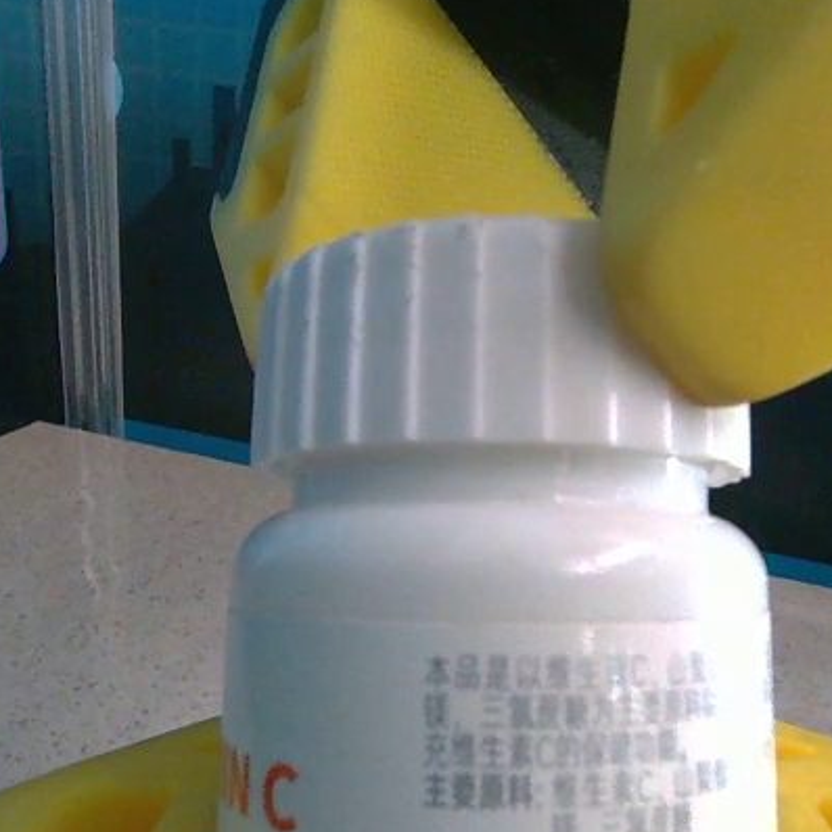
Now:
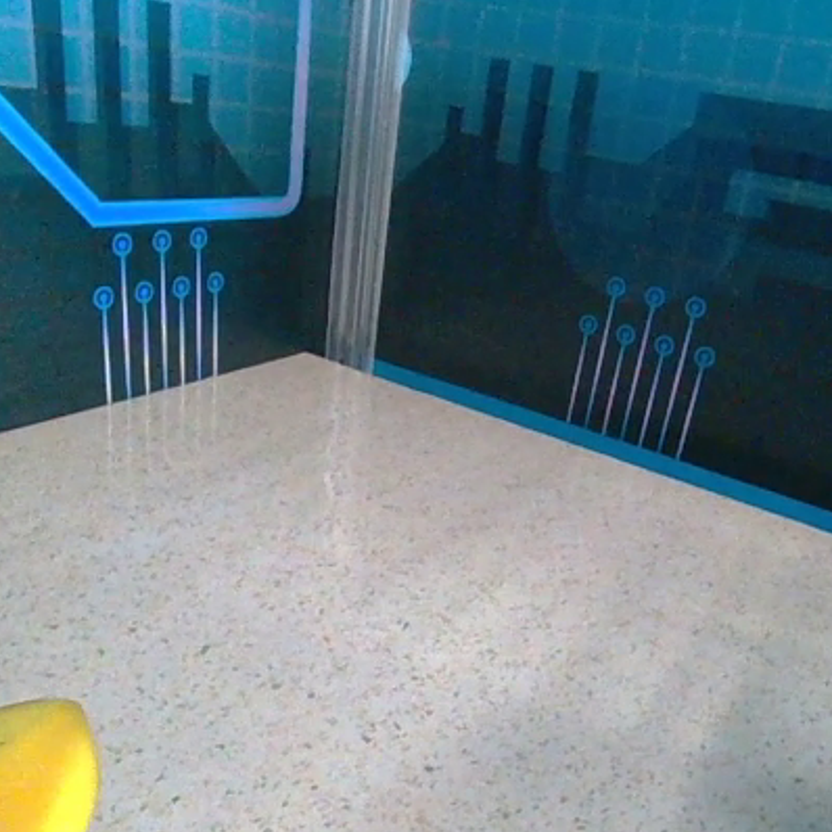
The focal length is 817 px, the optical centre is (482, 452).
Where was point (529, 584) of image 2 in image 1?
hidden
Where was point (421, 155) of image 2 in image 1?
[148, 192]
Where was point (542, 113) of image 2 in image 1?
hidden
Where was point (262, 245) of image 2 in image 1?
out of view
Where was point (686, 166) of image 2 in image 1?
hidden
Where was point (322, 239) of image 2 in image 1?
[43, 292]
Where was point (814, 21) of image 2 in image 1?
hidden
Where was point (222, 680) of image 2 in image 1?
out of view
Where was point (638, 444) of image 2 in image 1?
hidden
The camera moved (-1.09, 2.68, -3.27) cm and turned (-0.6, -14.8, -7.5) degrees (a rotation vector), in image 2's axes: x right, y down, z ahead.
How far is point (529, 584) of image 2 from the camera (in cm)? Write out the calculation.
Same point in image 1: hidden, so can't triangulate
Depth by eye: about 49.2 cm
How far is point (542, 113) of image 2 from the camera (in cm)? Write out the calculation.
Same point in image 1: hidden, so can't triangulate
Depth by eye: about 71.0 cm
